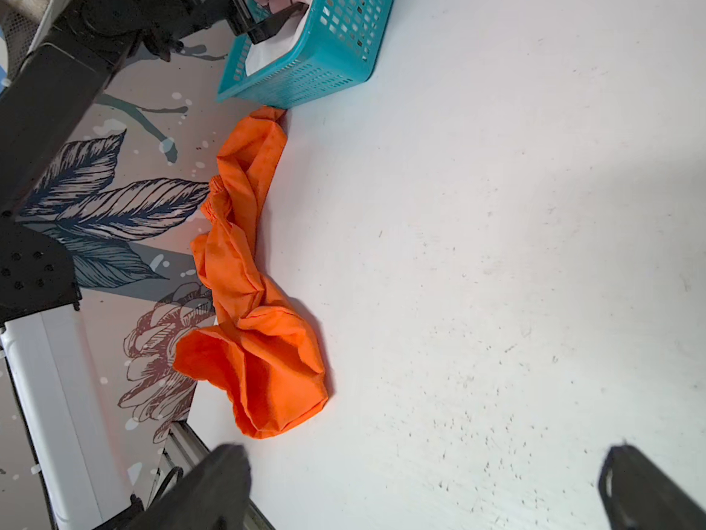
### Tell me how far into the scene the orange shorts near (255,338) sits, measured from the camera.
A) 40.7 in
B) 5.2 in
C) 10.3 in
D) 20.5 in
D

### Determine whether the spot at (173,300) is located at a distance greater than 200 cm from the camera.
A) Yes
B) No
B

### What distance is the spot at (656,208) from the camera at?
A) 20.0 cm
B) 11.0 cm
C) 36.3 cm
A

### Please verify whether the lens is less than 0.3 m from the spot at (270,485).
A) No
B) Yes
A

